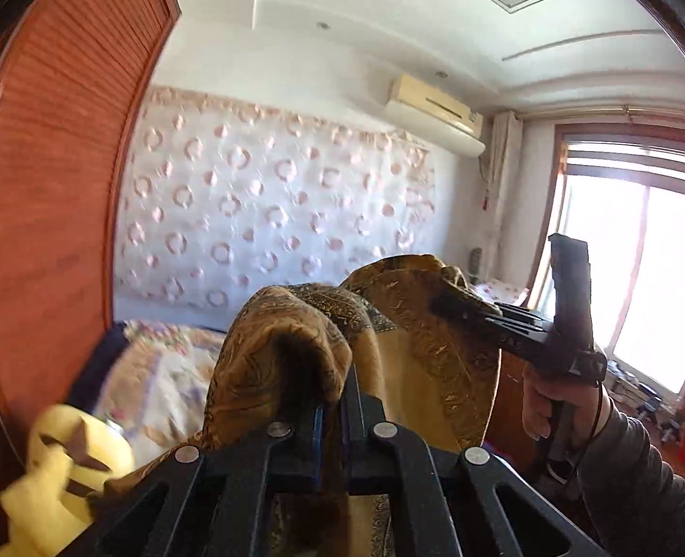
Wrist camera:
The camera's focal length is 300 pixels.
The distance of the surface at (281, 121) from the surface at (252, 263) is about 98 cm.
The distance of the surface at (115, 108) from the surface at (378, 216) is about 179 cm.
The distance of the surface at (481, 188) from the surface at (214, 460) is about 271 cm.
